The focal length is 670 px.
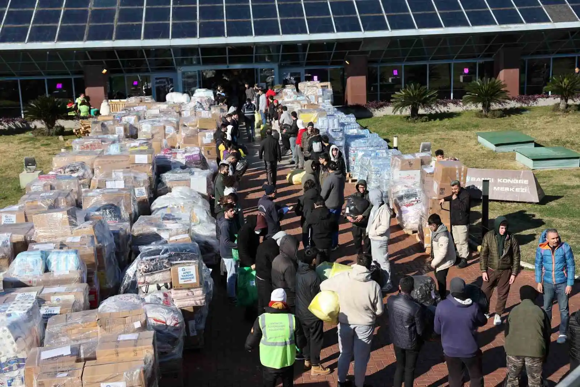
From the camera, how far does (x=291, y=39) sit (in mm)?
28391

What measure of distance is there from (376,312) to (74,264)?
3.93 m

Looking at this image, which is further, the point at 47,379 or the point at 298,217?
the point at 298,217

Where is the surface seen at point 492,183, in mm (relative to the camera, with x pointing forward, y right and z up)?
(16125, 4850, 239)

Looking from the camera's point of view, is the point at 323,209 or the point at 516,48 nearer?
the point at 323,209

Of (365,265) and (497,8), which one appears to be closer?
(365,265)

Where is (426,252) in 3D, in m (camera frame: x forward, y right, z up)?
(12.78, 2.59, -1.13)

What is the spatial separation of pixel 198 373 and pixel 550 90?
22861 mm

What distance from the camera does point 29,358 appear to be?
22.5 ft

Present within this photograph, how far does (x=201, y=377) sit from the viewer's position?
334 inches

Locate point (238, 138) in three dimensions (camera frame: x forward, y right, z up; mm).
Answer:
(22172, -1705, 1812)

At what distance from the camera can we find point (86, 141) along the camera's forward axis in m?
17.5

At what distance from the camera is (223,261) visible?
10.6 m

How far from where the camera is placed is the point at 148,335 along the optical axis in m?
7.23

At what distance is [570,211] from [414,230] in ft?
13.2

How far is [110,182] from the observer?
13.0 meters

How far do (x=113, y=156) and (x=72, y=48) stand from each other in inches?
597

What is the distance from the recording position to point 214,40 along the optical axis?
1122 inches

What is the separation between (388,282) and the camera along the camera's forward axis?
10859mm

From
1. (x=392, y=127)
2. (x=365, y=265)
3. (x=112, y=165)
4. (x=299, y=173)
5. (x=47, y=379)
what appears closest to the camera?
(x=47, y=379)

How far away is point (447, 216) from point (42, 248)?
7165 millimetres

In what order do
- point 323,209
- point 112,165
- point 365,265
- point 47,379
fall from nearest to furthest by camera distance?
1. point 47,379
2. point 365,265
3. point 323,209
4. point 112,165

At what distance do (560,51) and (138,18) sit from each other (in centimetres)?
1921
